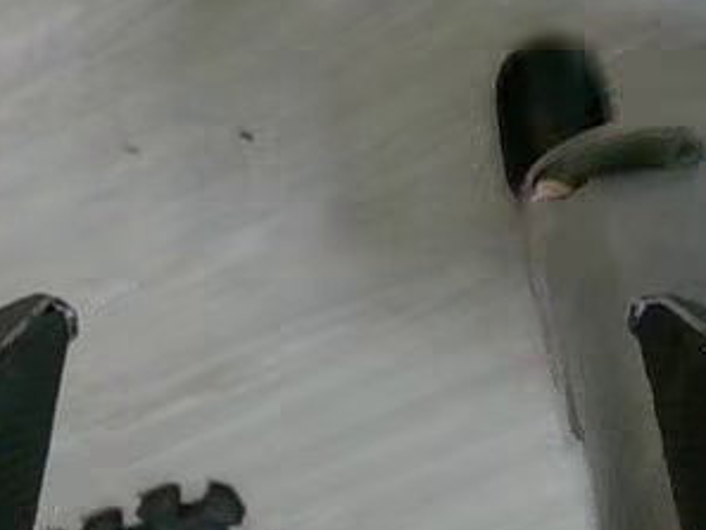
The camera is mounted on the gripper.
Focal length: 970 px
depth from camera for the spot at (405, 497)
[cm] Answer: 68.0 centimetres
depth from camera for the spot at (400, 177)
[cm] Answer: 61.1 centimetres
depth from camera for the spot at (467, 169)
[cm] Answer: 60.6 centimetres
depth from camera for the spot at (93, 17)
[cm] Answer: 58.6 centimetres
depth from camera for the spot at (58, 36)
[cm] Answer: 59.1 centimetres
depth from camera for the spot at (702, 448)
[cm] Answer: 10.1 centimetres
